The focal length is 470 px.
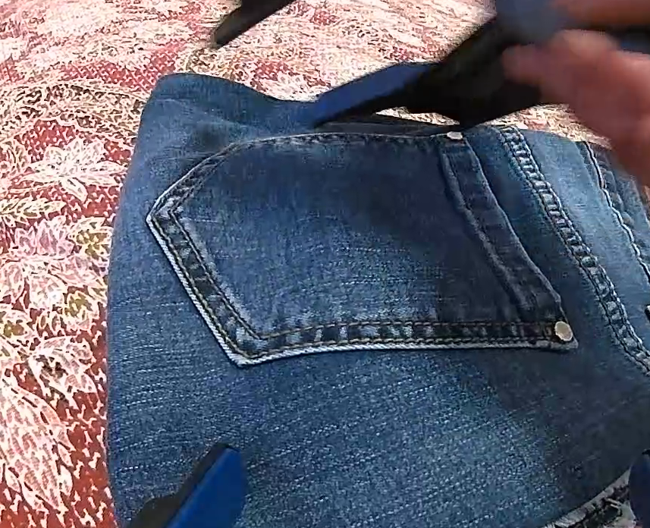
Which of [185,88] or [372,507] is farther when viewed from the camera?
[185,88]

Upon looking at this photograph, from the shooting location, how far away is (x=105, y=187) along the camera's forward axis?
19.7 cm

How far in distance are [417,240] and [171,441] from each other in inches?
4.62

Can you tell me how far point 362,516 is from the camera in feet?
0.35

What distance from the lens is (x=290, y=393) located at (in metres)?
0.13

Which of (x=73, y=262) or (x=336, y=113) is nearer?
(x=73, y=262)

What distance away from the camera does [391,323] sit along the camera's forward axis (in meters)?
0.15

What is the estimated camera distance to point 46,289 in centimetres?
15.4

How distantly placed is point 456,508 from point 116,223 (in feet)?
0.53

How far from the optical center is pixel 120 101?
0.25 meters

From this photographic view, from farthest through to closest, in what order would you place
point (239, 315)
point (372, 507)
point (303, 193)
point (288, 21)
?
point (288, 21)
point (303, 193)
point (239, 315)
point (372, 507)

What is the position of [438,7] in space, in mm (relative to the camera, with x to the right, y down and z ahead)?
(147, -394, 619)

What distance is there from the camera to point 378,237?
18.0 cm

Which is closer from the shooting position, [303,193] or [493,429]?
[493,429]

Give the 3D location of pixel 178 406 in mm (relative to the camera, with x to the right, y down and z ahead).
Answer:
(-44, 39, 126)

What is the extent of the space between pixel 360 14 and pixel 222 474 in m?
0.51

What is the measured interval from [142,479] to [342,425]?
0.196ft

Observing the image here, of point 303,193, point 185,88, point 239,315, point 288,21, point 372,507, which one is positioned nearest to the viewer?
point 372,507

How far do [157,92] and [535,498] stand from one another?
25.5 cm

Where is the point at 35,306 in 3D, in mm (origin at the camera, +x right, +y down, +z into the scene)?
(-108, 11, 148)

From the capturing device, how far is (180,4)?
1.312 ft

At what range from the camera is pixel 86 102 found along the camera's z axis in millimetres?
244
